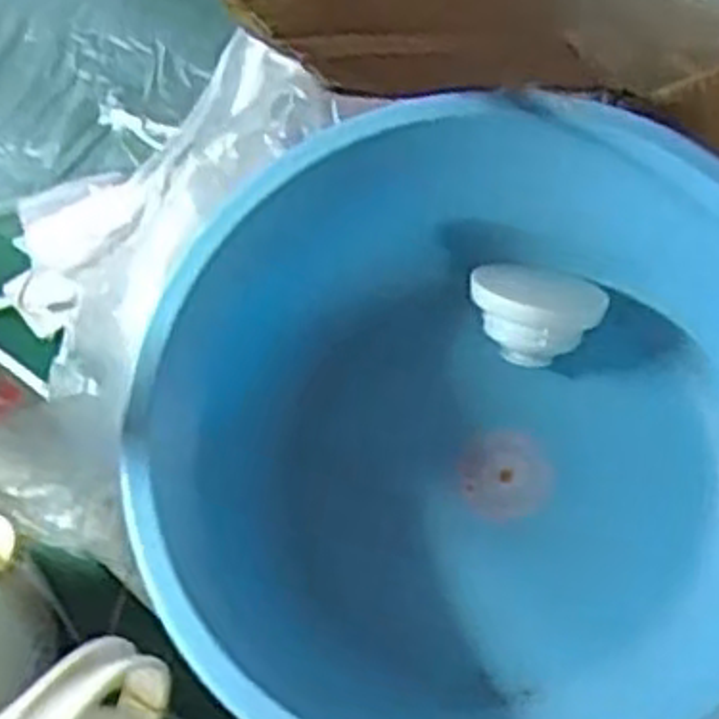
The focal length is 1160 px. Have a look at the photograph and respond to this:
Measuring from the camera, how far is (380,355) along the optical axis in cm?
77.9

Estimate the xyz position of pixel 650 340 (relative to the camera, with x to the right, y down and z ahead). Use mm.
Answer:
(184, -12, 720)

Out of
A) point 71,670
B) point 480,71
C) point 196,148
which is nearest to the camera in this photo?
point 71,670

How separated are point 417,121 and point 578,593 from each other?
29.2cm

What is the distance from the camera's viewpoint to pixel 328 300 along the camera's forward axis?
738 millimetres

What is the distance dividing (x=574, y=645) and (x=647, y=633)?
4.7 centimetres

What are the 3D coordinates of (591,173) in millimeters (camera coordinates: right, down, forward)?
(132, -104, 654)

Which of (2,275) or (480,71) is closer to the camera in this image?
(480,71)

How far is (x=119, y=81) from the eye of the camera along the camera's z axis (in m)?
0.854

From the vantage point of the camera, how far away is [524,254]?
0.722 metres

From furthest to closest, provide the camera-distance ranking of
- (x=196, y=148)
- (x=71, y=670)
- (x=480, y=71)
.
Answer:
1. (x=196, y=148)
2. (x=480, y=71)
3. (x=71, y=670)

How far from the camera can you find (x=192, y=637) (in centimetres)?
55.5

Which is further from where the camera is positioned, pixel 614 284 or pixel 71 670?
pixel 614 284

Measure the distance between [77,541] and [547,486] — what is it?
282 millimetres

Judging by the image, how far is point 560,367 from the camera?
0.720 meters

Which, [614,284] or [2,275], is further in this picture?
[2,275]

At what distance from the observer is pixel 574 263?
71.7 cm

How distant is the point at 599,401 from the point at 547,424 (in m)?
0.036

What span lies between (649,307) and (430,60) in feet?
0.671

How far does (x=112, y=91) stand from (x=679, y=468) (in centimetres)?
47.0

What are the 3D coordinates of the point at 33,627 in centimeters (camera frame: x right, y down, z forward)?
(-18.3, 15.4, 67.7)

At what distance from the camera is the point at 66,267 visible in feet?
2.604

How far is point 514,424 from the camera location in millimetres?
715
